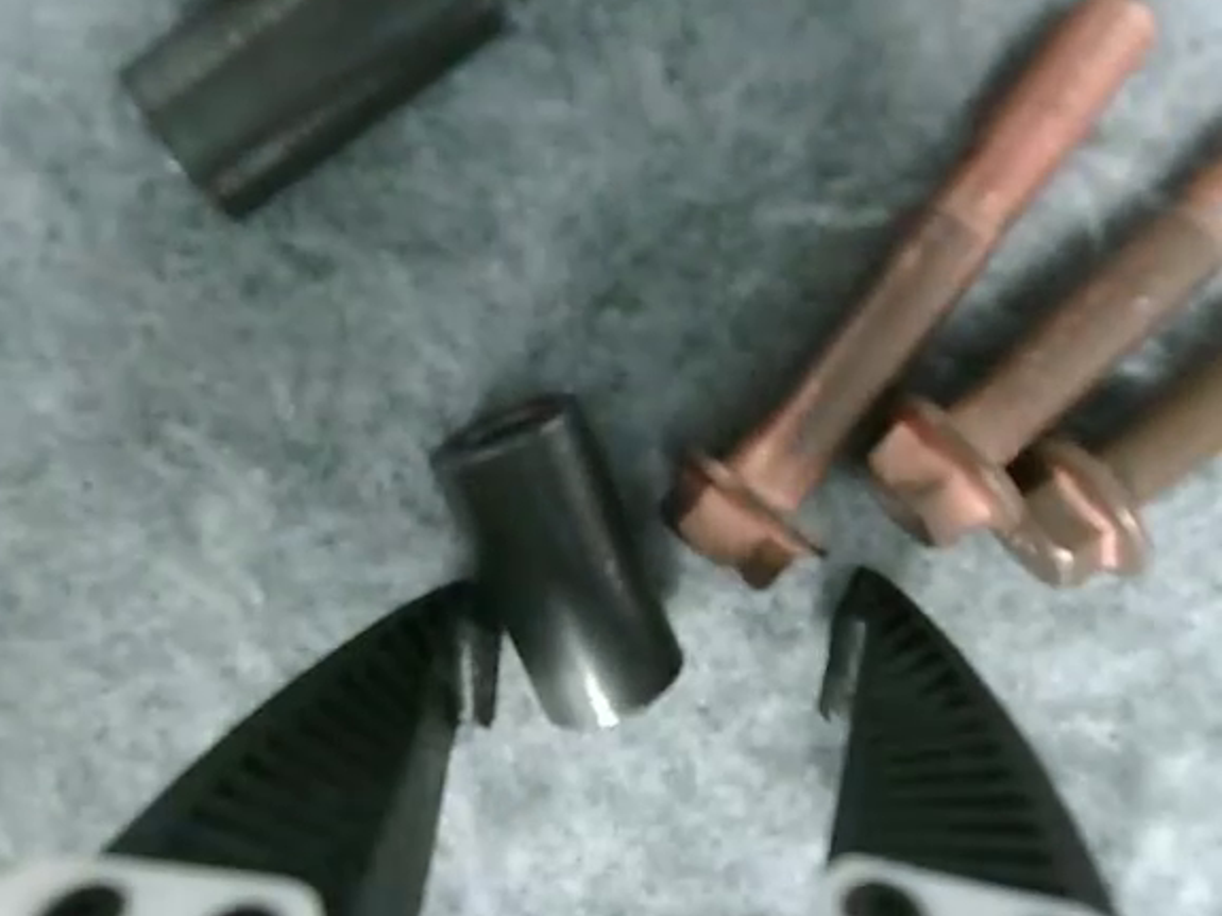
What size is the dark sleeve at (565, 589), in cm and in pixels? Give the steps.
Actual size ~ 3.7 cm
Endpoints: (497, 413), (618, 724)
Apparent size = sqrt((618 - 497)**2 + (724 - 413)**2) = 334 px
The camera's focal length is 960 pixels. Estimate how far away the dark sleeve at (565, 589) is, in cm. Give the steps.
Distance = focal length * actual size / apparent size = 960 * 3.7 / 334 = 10.6 cm
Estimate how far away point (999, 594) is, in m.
0.119
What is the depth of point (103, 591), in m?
0.109
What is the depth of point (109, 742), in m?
0.114
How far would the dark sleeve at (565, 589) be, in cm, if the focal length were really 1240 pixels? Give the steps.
Distance = focal length * actual size / apparent size = 1240 * 3.7 / 334 = 13.7 cm
